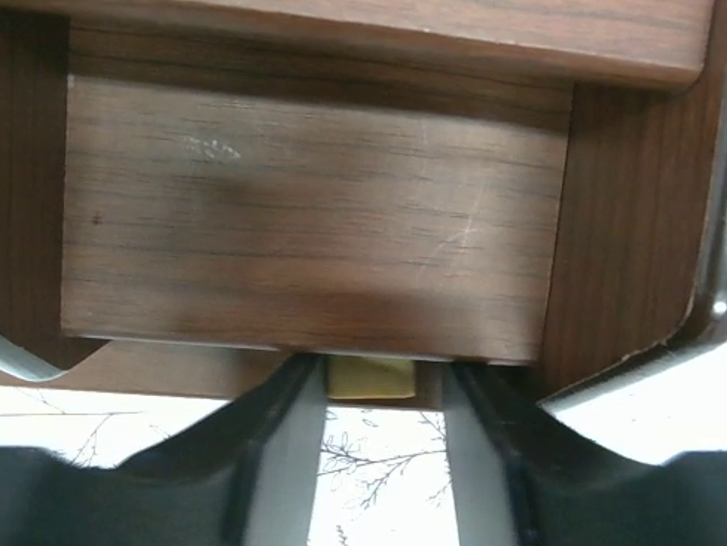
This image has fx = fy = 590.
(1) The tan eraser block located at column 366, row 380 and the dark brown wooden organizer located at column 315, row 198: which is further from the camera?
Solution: The tan eraser block
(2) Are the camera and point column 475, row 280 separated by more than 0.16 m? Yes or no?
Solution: No
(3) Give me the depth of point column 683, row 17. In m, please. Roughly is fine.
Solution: 0.07 m
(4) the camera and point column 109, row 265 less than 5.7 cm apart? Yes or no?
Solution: No
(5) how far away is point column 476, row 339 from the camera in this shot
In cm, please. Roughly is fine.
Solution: 12 cm
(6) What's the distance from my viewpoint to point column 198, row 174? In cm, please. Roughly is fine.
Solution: 10 cm
